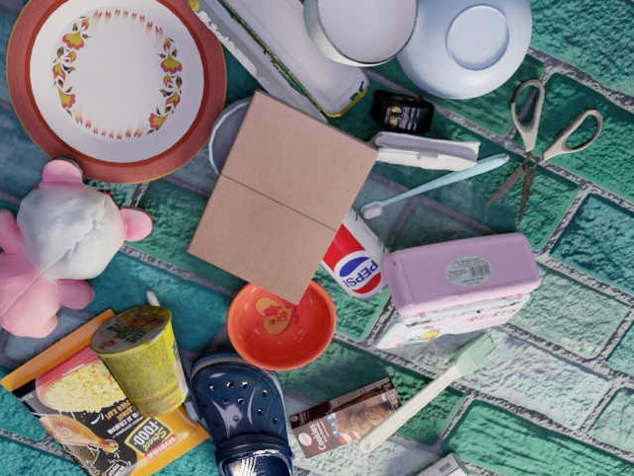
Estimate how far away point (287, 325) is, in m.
1.066
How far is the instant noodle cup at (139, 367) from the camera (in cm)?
106.3
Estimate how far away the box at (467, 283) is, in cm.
106.8
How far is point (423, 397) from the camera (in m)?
1.140
